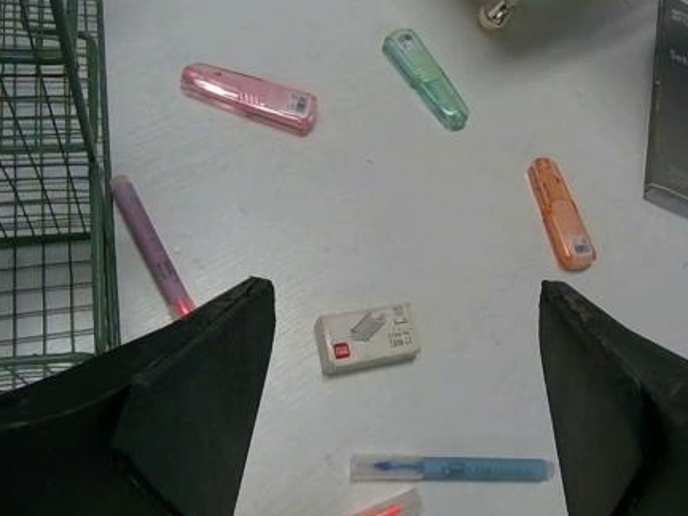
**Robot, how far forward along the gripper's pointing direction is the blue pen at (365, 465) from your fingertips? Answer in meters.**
0.029 meters

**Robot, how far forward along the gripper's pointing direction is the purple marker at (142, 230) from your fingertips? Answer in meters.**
0.131 meters

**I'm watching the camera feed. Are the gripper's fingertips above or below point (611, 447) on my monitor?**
Above

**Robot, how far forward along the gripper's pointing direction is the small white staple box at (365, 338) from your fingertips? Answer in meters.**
0.091 meters

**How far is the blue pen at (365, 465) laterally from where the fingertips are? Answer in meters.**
Left: 0.027 meters

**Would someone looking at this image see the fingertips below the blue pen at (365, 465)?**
No

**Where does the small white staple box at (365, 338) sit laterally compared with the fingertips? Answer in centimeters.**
Left: 2.9 centimeters

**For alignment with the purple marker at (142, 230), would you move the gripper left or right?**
Left

